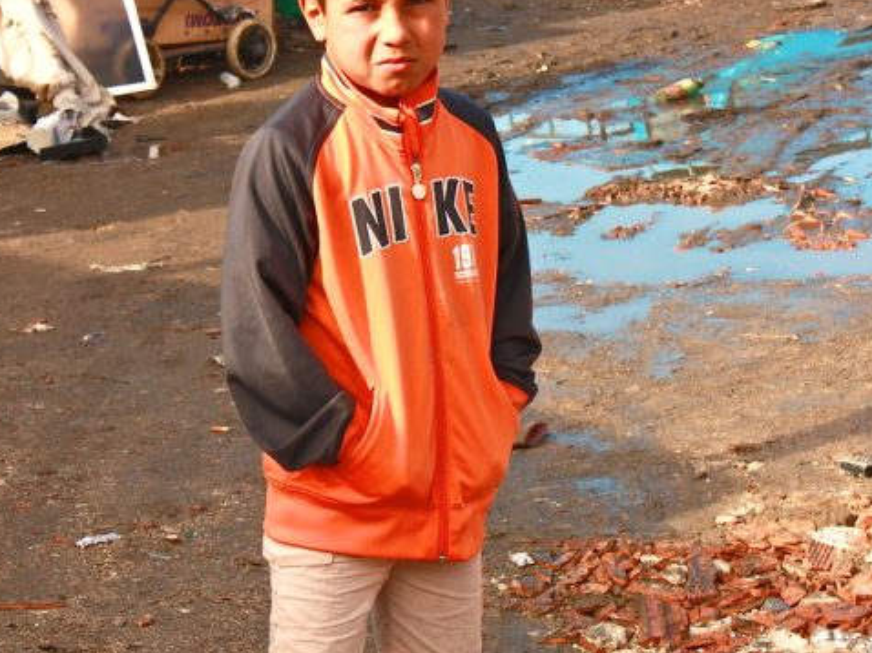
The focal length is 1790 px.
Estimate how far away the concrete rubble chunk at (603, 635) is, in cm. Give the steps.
Endpoints: (584, 628), (627, 644)
Real size ≈ 11.2 cm
Apparent size = √((627 - 584)² + (644 - 628)²) = 46 px
Distance from the camera = focal length × real size / apparent size = 1790 × 11.2 / 46 = 435.8 cm
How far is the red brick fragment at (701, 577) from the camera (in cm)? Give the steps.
Endpoints: (701, 551), (701, 597)
Real size ≈ 11.9 cm
Apparent size = 597 - 551 = 46 px
Distance from the camera = focal length × real size / apparent size = 1790 × 11.9 / 46 = 463.1 cm
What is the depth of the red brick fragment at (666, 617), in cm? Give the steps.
Endpoints: (638, 620), (689, 621)
Real size ≈ 12.6 cm
Apparent size = √((689 - 638)² + (621 - 620)²) = 51 px
Distance from the camera = focal length × real size / apparent size = 1790 × 12.6 / 51 = 442.2 cm
